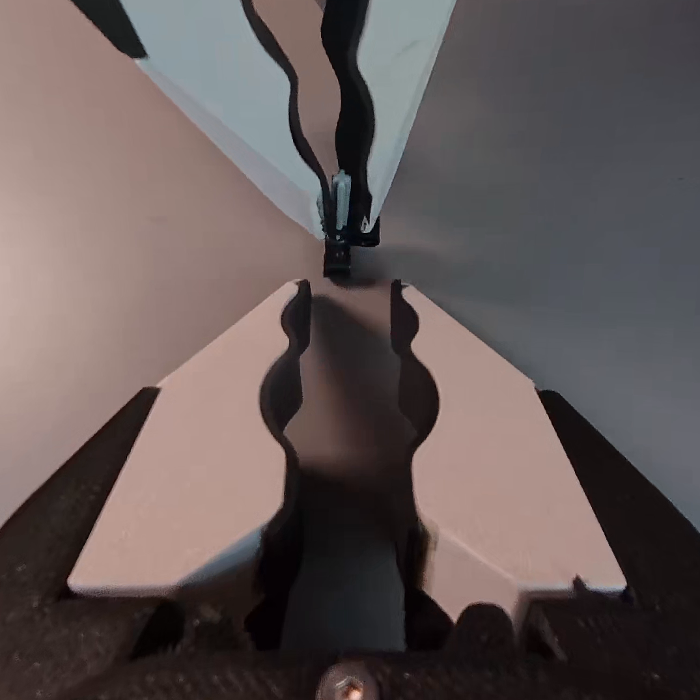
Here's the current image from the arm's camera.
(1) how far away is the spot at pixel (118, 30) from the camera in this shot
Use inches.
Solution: 3.2 inches.
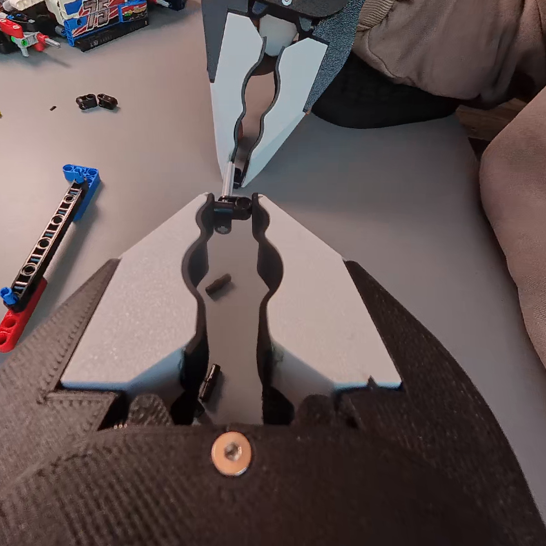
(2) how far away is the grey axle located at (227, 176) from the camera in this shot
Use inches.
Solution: 7.9 inches.
